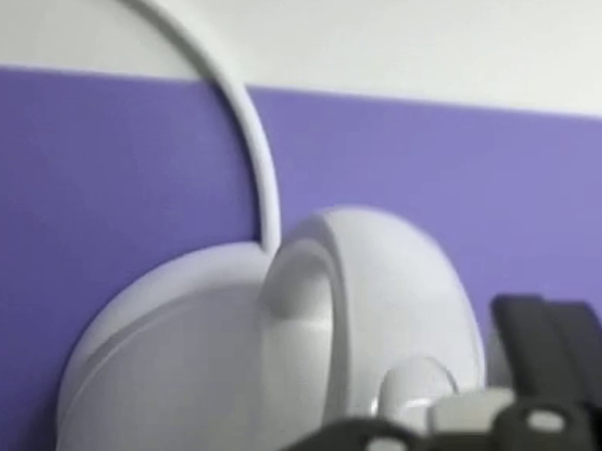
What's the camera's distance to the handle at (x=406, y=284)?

approx. 244 mm

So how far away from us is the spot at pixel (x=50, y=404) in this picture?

approx. 400 mm

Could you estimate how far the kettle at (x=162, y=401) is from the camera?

approx. 304 mm

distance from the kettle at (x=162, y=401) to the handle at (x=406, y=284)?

approx. 91 mm

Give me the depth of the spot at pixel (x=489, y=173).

approx. 384 mm

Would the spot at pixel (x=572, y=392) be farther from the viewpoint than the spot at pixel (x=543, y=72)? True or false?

false

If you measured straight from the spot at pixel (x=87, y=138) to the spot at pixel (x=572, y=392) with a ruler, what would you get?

approx. 254 mm

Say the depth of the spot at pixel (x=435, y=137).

approx. 377 mm

